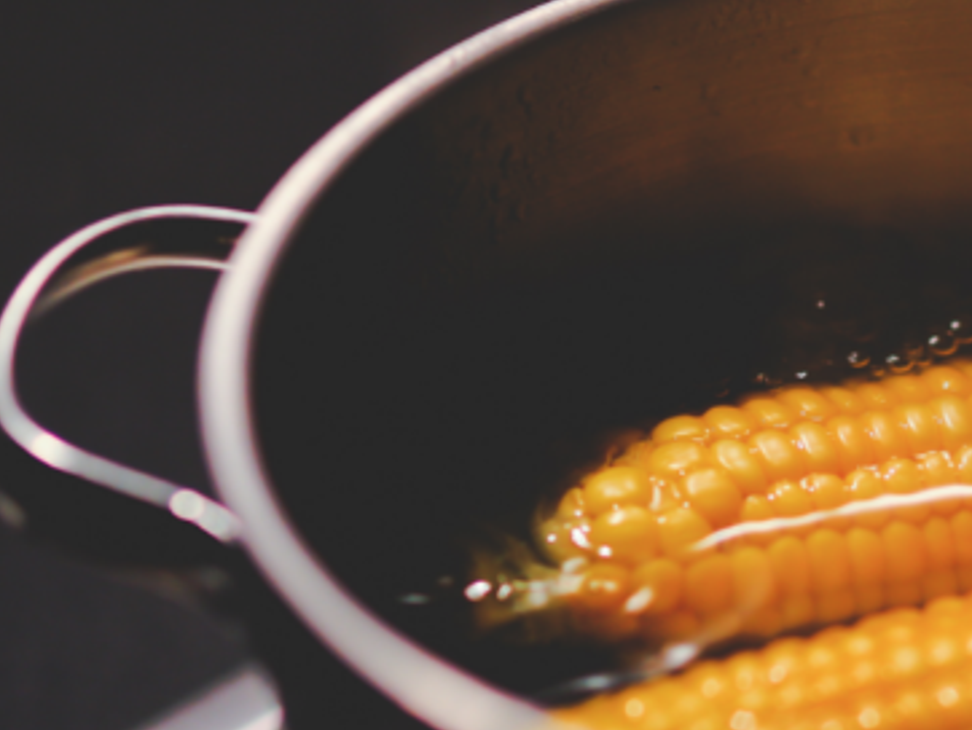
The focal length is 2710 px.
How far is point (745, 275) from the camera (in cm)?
50.3
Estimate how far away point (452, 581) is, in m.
0.468
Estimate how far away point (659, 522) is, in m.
0.459
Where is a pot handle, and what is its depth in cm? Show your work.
Position in the image: (76, 473)
Endpoints: (103, 221), (103, 564)
Size in the image = 564 - 221 = 343 px
True size ≈ 4.7 cm
Depth = focal length · true size / size in the image = 2710 · 4.7 / 343 = 37.1 cm
